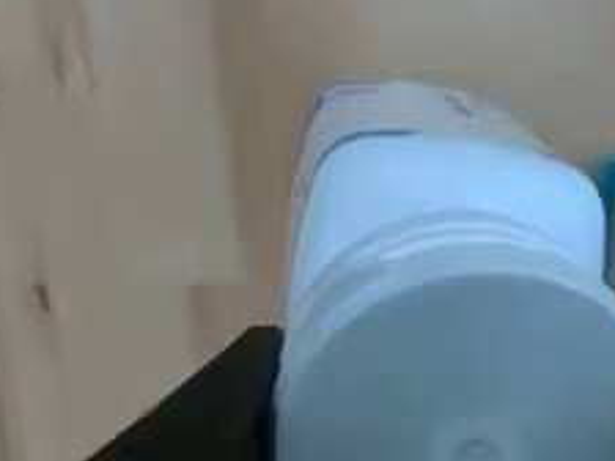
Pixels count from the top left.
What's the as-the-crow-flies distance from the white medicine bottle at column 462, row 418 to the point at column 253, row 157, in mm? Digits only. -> 247
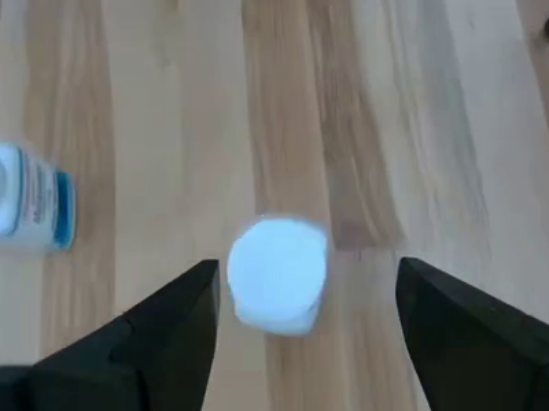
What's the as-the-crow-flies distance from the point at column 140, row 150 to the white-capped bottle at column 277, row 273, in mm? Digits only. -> 152
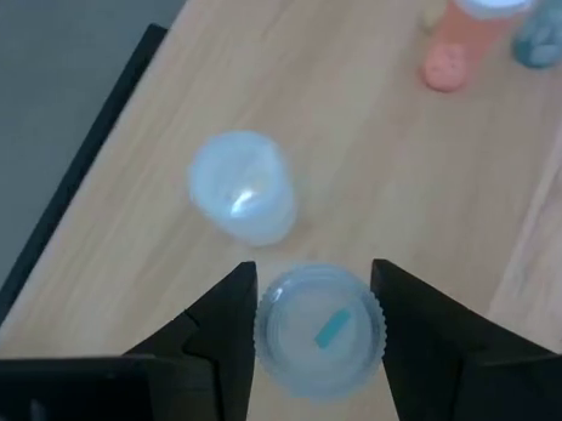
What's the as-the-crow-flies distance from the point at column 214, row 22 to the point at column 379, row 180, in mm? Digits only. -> 121
